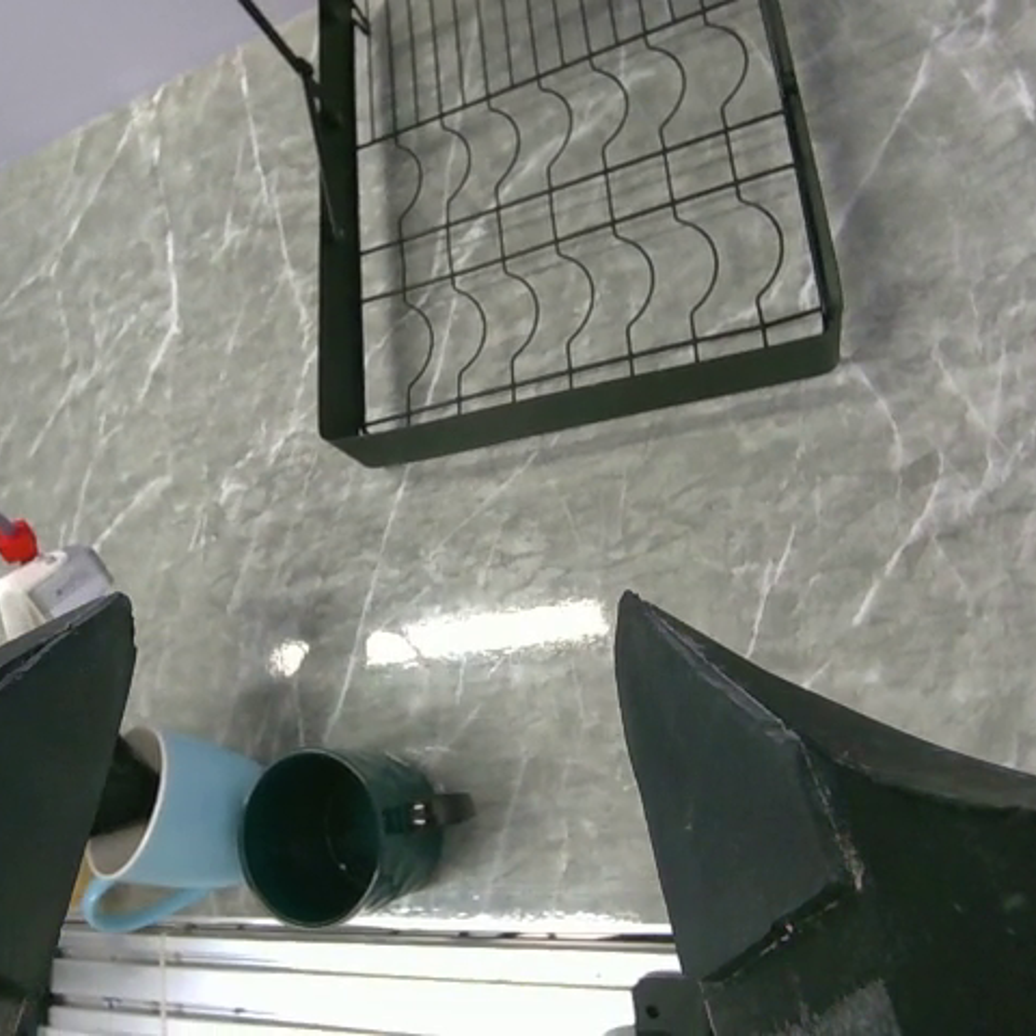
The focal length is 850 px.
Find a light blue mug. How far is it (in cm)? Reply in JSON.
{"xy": [182, 851], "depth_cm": 44.7}
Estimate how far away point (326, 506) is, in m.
0.580
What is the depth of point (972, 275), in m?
0.433
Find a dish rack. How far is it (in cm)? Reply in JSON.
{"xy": [577, 216], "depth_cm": 54.5}
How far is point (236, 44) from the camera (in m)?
0.742
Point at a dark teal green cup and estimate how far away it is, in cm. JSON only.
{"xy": [342, 840], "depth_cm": 49.2}
